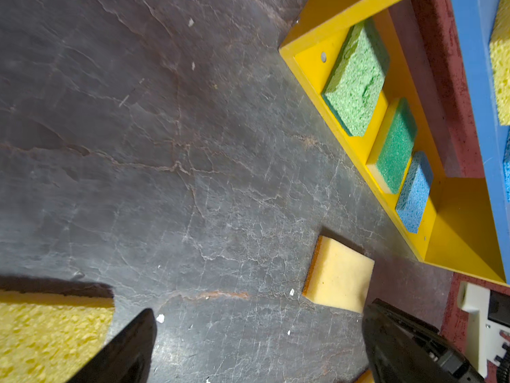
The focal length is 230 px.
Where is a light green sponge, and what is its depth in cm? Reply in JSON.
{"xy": [354, 86], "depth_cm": 25.6}
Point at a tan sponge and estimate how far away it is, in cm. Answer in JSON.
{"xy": [340, 272], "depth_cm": 28.2}
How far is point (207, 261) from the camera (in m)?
0.196
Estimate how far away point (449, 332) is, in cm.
66.5
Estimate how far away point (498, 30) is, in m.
0.149
